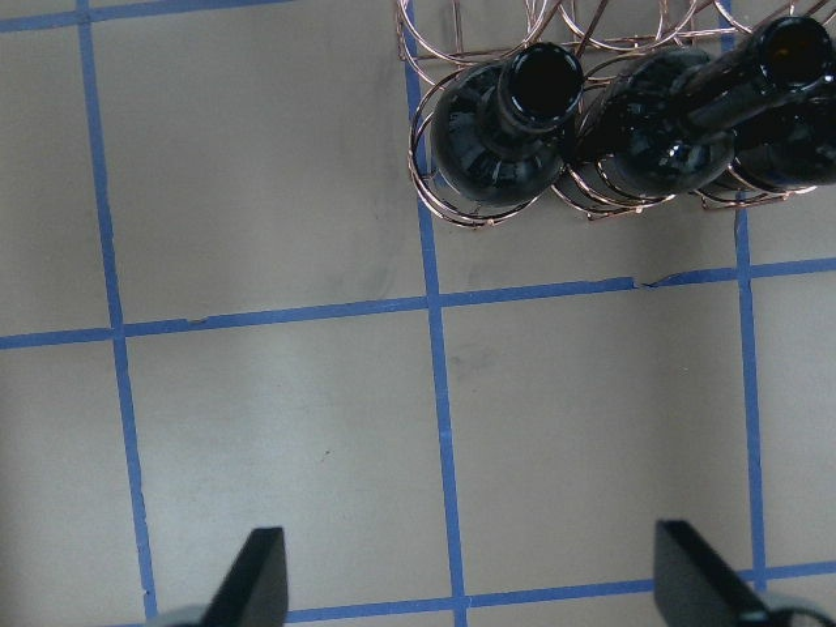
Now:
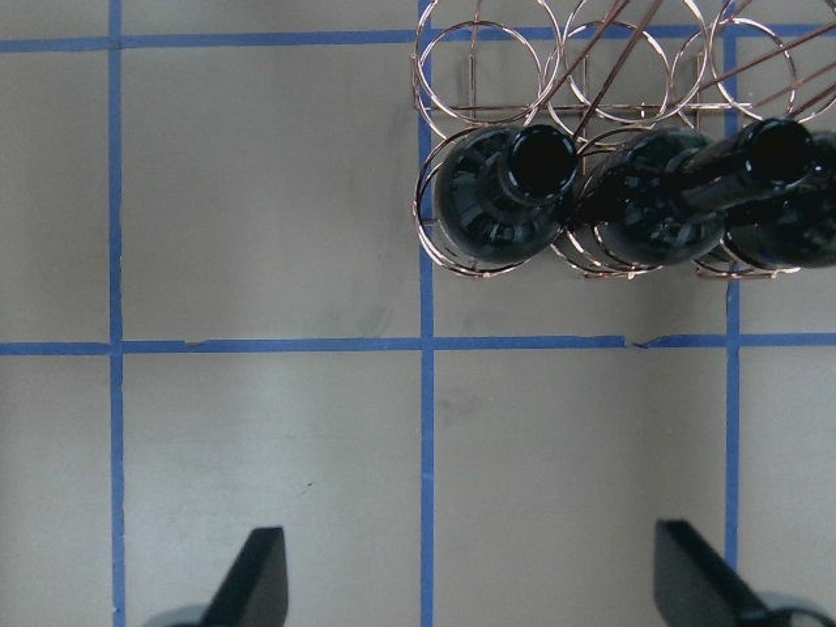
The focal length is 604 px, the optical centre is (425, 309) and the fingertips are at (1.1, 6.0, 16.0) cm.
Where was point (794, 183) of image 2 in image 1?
[813, 84]
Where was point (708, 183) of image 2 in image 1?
[714, 99]
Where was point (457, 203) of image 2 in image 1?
[456, 146]
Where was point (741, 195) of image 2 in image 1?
[756, 103]
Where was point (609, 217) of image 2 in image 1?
[613, 149]
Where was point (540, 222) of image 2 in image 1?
[542, 158]
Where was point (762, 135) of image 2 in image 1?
[776, 34]
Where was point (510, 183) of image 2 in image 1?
[514, 109]
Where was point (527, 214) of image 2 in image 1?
[529, 149]
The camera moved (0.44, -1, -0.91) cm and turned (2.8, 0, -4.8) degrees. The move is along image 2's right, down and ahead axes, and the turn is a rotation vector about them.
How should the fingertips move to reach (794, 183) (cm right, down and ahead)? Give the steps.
Match in image 1: (813, 84)
Lens distortion: small
Without the rotation = (813, 84) rotated by (-2.8, 0, 4.8) degrees = (823, 149)
Disparity in y = 149 − 183 = -34 px
Pixels from centre = 149 − 309 = -160 px
Depth = (focal length × move down − pixels from centre × move ahead) ÷ disparity = (604 × (-1) − (-160) × (-0.91)) ÷ (-34) = (-604 − 145.6) ÷ (-34) = -749.6 ÷ (-34) = 22.0 cm
Right of the camera = (x − centre x) × depth ÷ focal length = (794 − 425) × 22.0 ÷ 604 = 13.4 cm
Down from the camera = (y − centre y) × depth ÷ focal length = (183 − 309) × 22.0 ÷ 604 = -4.6 cm
Offset = (right, down, depth) − fingertips = (13.4, -4.6, 22.0) − (1.1, 6.0, 16.0) = (12.3, -10.6, 6.0) cm
Would closing now pinch that exact spot? no
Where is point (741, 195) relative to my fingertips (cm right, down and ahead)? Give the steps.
Match in image 1: (756, 103)
Lens distortion: small
Without the rotation = (756, 103) rotated by (-2.8, 0, 4.8) degrees = (766, 163)
Disparity in y = 163 − 195 = -32 px
Pixels from centre = 163 − 309 = -146 px
Depth = (focal length × move down − pixels from centre × move ahead) ÷ disparity = (604 × (-1) − (-146) × (-0.91)) ÷ (-32) = (-604 − 132.86) ÷ (-32) = -736.86 ÷ (-32) = 23.0 cm
Right of the camera = (x − centre x) × depth ÷ focal length = (741 − 425) × 23.0 ÷ 604 = 12.0 cm
Down from the camera = (y − centre y) × depth ÷ focal length = (195 − 309) × 23.0 ÷ 604 = -4.3 cm
Offset = (right, down, depth) − fingertips = (12.0, -4.3, 23.0) − (1.1, 6.0, 16.0) = (10.9, -10.3, 7.0) cm
Would closing now pinch that exact spot? no
